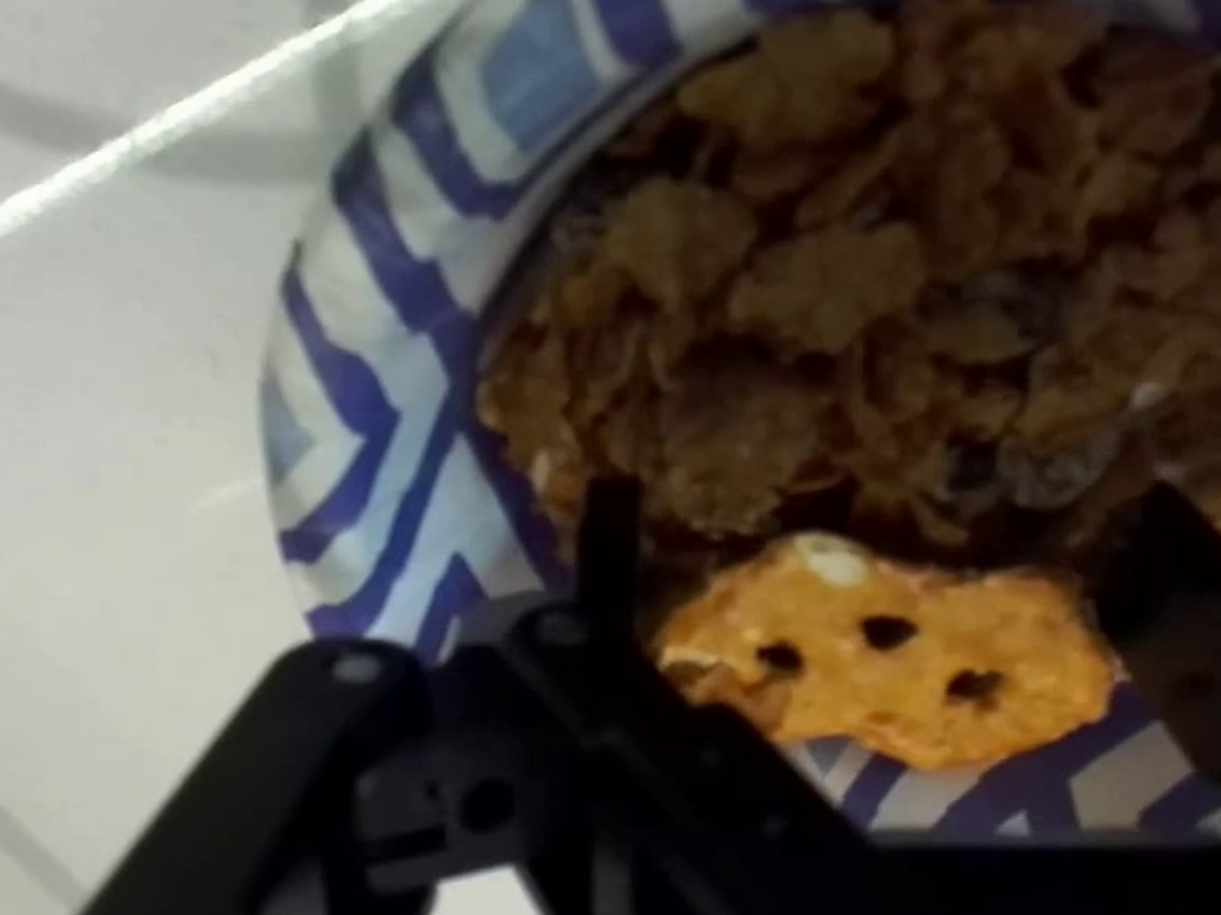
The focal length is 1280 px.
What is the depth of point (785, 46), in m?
0.12
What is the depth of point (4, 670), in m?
0.22
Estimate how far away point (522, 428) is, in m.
0.14
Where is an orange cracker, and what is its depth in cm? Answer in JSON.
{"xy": [907, 668], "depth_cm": 15.6}
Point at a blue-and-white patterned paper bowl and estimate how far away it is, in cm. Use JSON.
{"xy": [350, 355], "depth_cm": 12.7}
